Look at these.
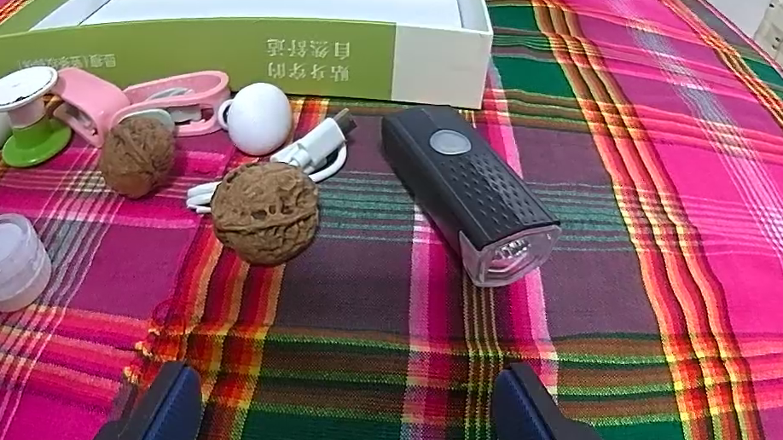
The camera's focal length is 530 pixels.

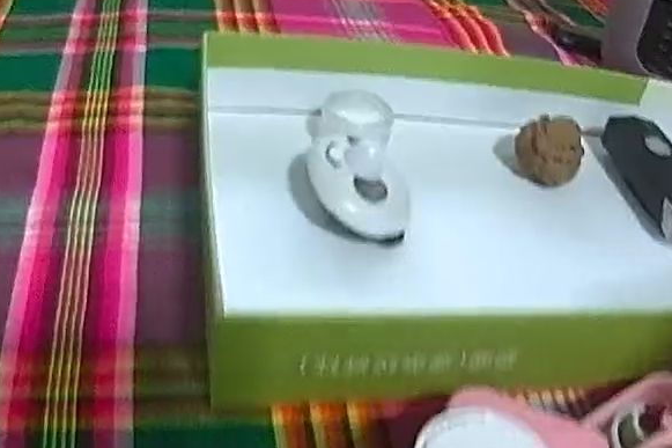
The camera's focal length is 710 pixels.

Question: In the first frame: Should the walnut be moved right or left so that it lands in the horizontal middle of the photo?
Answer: right

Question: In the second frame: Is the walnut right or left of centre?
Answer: right

